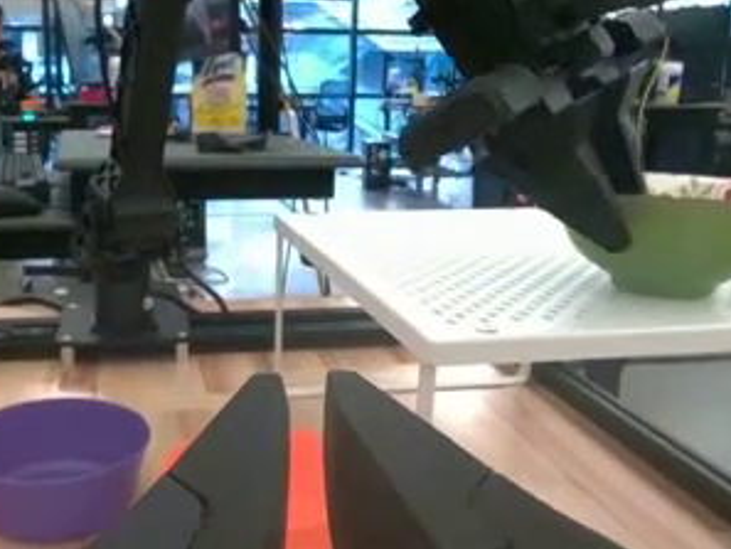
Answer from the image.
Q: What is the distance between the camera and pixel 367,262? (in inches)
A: Close to 19.2 in.
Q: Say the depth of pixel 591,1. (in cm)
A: Estimated at 36.9 cm.
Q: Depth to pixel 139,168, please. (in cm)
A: About 68.5 cm.
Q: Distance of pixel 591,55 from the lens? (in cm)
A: It's 39.1 cm away.
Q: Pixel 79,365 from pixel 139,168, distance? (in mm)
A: Close to 186 mm.
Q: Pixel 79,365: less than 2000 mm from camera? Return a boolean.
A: true
